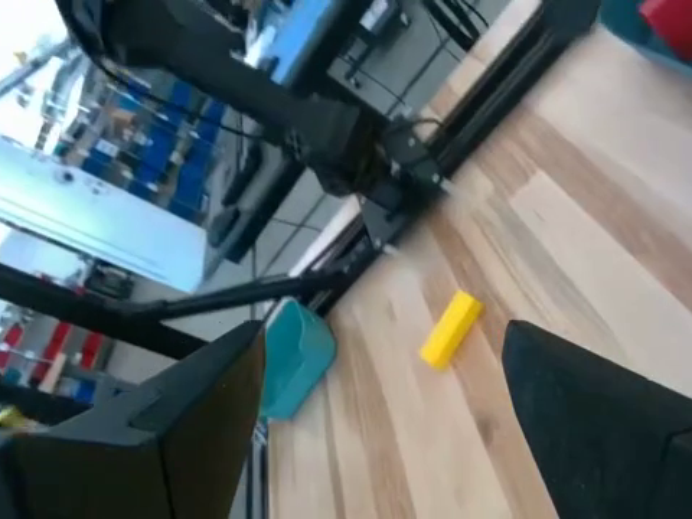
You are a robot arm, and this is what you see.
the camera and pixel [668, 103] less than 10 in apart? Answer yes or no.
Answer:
No
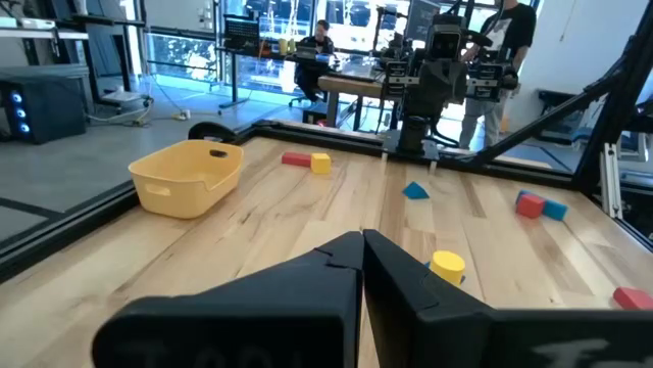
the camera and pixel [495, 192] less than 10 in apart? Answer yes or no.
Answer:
No
